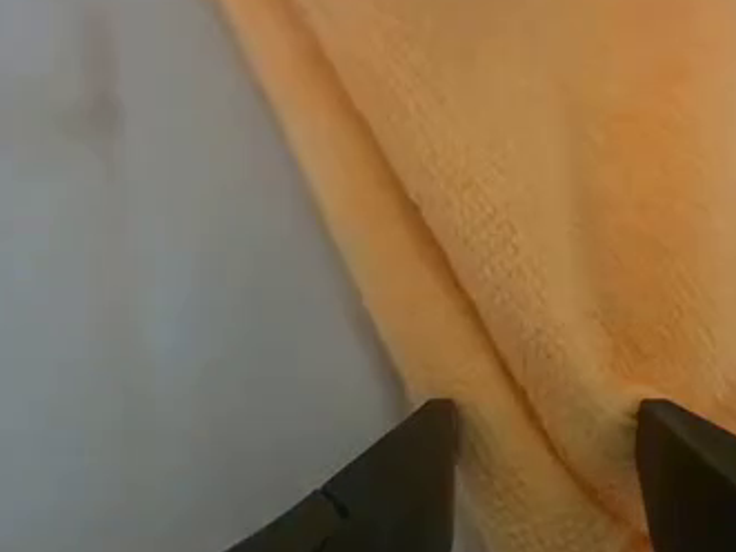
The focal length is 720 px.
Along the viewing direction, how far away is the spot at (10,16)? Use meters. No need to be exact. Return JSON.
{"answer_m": 0.14}
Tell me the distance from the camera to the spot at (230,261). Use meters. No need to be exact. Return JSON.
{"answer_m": 0.13}
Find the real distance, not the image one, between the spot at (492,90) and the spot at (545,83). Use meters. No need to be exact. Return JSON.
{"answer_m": 0.01}
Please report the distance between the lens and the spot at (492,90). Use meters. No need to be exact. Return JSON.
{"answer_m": 0.13}
